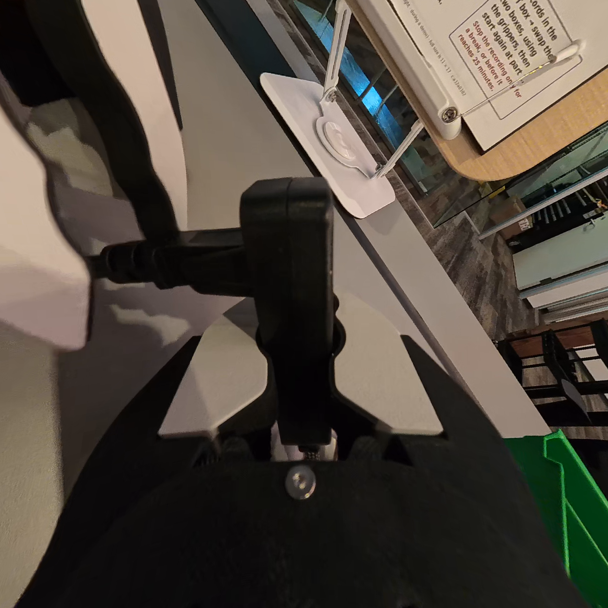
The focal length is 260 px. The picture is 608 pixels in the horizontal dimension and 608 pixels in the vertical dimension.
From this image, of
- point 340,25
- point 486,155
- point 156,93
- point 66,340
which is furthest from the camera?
point 340,25

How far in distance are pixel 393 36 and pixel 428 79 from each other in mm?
47

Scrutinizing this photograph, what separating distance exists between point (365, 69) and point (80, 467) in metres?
4.152

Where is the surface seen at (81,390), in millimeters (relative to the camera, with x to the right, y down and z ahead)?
(-114, 44, 130)

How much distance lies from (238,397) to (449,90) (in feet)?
0.968

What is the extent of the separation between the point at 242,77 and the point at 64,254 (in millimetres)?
361

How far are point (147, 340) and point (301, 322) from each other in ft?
0.397

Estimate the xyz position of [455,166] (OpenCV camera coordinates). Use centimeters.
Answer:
(14.5, -13.1, 24.4)

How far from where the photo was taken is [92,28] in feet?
0.219

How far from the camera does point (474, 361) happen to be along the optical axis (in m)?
0.393

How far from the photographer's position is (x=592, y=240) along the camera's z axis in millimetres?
3122

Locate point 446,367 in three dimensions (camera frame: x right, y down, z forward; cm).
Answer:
(19.0, 8.4, 34.0)

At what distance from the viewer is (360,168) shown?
0.384 m

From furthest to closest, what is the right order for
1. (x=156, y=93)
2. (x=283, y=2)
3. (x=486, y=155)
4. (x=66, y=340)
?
(x=283, y=2), (x=486, y=155), (x=156, y=93), (x=66, y=340)

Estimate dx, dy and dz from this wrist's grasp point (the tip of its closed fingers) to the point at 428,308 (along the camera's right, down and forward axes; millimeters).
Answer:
(181, 13, 223)

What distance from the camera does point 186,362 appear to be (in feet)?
0.273

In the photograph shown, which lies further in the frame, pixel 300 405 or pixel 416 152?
pixel 416 152

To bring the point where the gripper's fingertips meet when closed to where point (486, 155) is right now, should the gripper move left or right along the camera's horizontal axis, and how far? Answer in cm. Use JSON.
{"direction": "right", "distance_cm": 16.6}

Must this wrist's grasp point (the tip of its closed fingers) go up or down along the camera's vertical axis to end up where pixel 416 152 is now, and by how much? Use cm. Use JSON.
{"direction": "up", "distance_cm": 179.8}

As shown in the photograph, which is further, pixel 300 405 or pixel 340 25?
pixel 340 25

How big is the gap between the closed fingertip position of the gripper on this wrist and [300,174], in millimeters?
218

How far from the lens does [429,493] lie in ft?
0.159

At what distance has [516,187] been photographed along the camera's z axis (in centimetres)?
392.5

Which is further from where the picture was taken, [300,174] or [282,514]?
[300,174]

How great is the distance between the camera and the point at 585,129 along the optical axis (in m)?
0.206

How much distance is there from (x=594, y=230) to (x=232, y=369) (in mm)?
4928

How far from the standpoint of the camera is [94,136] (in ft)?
0.302
